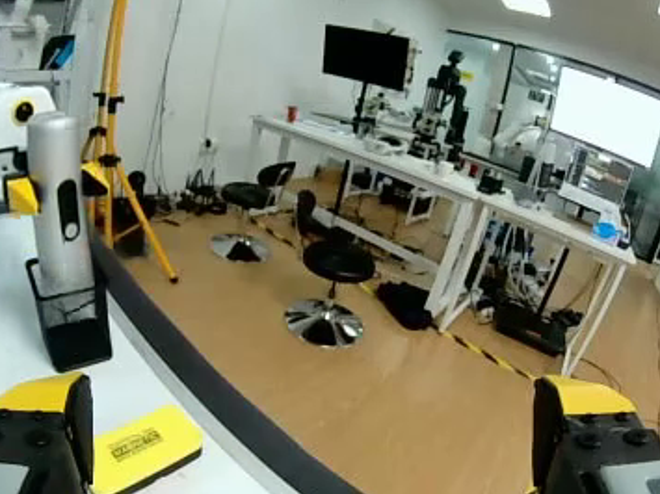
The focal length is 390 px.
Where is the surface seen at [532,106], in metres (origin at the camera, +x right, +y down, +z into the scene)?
(2.921, -1.932, 4.801)

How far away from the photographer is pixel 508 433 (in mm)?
1352

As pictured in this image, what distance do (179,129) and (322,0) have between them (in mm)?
1861

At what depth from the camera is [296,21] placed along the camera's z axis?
9.923ft

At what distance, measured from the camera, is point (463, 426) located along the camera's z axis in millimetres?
1381

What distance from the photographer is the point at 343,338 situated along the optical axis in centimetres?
174.6

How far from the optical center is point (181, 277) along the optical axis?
193.0cm

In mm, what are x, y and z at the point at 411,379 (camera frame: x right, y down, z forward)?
(352, 574, 1597)

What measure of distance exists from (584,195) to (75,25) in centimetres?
280.8

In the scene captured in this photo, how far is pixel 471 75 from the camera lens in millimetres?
4631

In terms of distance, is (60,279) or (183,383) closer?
(60,279)

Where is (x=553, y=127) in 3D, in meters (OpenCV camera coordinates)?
(1.176, -0.598, 1.744)

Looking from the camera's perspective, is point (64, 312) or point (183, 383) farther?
point (183, 383)

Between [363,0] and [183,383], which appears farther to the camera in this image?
[363,0]

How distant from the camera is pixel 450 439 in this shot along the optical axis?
4.286 feet

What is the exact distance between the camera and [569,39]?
4142 millimetres

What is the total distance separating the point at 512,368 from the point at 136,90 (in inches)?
109.47

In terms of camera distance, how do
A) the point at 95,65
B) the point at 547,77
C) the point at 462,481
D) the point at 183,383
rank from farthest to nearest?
1. the point at 547,77
2. the point at 95,65
3. the point at 462,481
4. the point at 183,383

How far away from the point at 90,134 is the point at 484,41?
5.292m

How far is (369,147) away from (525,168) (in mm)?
1318

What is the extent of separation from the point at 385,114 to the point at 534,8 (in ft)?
8.404

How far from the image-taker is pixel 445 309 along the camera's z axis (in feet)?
6.652

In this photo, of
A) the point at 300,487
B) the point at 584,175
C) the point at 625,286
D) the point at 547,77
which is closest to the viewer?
the point at 300,487
